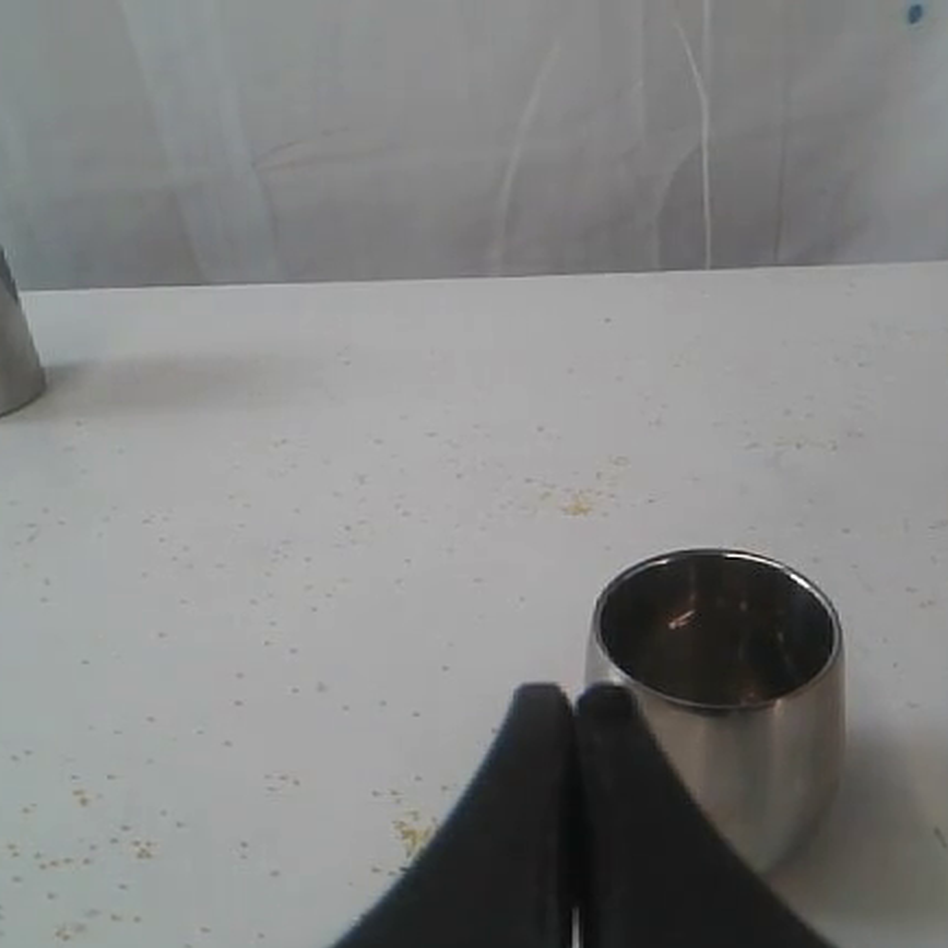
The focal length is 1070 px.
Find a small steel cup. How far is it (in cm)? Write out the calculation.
Pixel: (719, 680)
Opposite edges: (640, 564), (836, 787)
Span in the image = sqrt((836 - 640)^2 + (787 - 564)^2) = 297 px
Actual span: about 8.4 cm
Distance from the camera = focal length * actual span / span in the image = 1070 * 8.4 / 297 = 30.3 cm
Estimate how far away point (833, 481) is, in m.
0.484
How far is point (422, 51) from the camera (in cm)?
71.7
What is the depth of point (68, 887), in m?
0.314
